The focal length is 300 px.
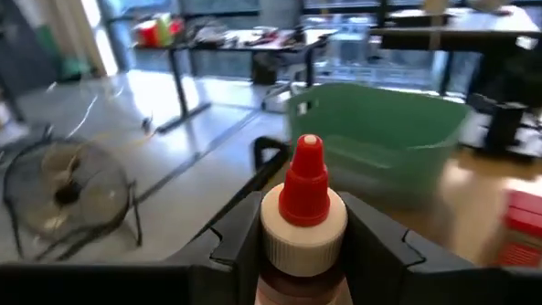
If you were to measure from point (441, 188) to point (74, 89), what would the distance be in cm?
499.7

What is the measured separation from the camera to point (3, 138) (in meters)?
2.508

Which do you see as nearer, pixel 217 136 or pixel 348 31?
pixel 217 136

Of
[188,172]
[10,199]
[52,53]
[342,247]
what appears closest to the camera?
[342,247]

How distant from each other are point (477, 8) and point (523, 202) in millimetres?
1182

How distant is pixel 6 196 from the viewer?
1.392m

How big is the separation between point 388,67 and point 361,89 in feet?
8.067

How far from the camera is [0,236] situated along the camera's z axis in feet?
5.385

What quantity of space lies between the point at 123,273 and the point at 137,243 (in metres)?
1.739

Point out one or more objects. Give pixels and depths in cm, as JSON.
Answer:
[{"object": "red cap", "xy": [305, 189], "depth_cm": 8.4}, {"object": "green tub", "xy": [387, 136], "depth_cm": 55.7}]

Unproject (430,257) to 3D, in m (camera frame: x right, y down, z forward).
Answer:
(0.033, 0.022, 0.061)

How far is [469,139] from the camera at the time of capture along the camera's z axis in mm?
564

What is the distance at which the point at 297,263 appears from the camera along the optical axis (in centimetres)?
8.7

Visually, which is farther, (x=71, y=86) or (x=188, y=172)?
(x=71, y=86)

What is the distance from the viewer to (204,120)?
2978 millimetres

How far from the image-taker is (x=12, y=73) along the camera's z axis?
3787 mm

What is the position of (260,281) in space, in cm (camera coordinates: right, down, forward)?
(-0.3, 4.3, 9.8)

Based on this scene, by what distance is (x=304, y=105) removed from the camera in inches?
22.55
